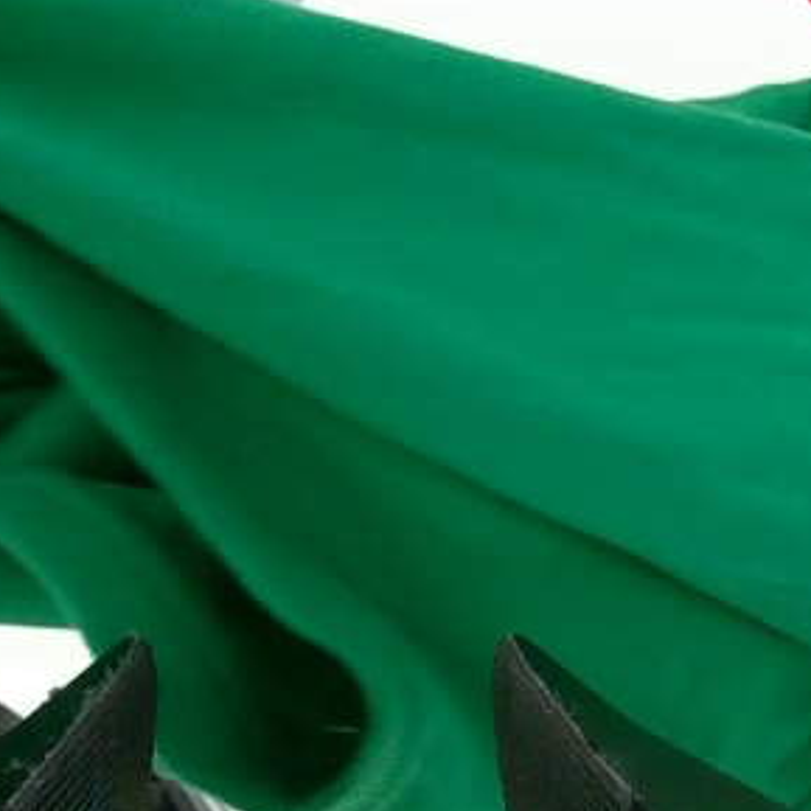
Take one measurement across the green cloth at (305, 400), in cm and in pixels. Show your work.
True span ≈ 12.1 cm
Endpoints: (248, 808), (359, 27)
Span in the image = sqrt((359 - 248)^2 + (808 - 27)^2) = 789 px
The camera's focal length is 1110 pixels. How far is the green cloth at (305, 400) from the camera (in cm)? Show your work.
Depth = focal length * true span / span in the image = 1110 * 12.1 / 789 = 17.0 cm
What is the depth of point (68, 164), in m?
0.149
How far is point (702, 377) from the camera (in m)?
0.184
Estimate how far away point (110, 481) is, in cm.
16.8
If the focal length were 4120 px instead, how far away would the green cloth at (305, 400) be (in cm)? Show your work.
Depth = focal length * true span / span in the image = 4120 * 12.1 / 789 = 63.2 cm
